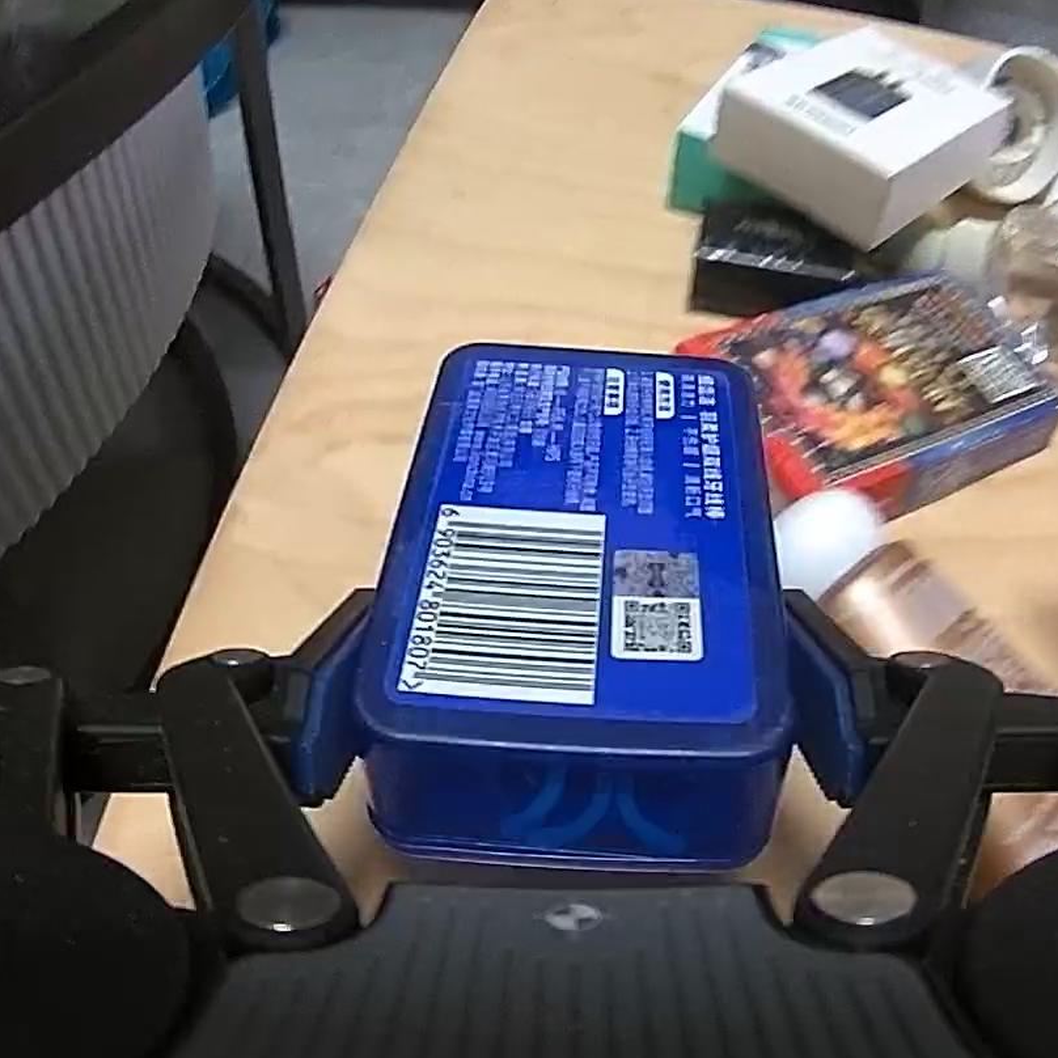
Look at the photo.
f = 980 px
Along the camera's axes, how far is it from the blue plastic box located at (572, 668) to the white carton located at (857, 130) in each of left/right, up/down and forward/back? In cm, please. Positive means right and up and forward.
+7.5, +10.5, +13.0
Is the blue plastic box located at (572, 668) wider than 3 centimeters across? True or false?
True.
